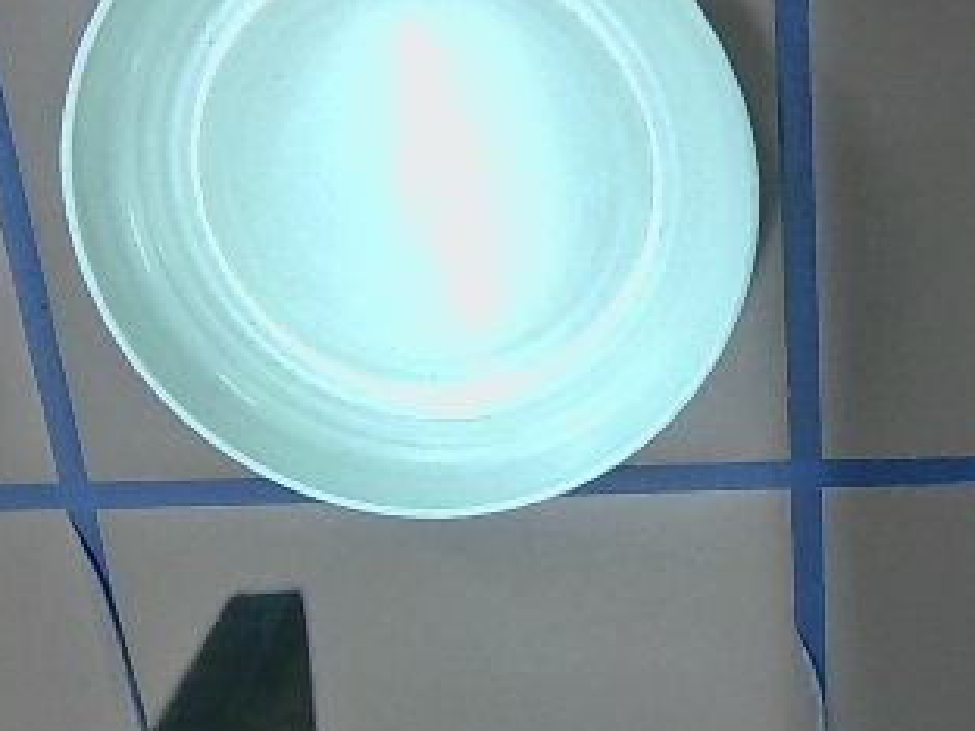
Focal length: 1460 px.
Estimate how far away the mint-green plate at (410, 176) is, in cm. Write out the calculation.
Physical span ≈ 19.6 cm
Edge pixels: (64, 176), (757, 176)
Span in pixels = 757 - 64 = 693 px
Depth = focal length × physical span / span in pixels = 1460 × 19.6 / 693 = 41.3 cm
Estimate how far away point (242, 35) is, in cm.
41.1
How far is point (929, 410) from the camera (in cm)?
44.6
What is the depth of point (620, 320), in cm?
43.0
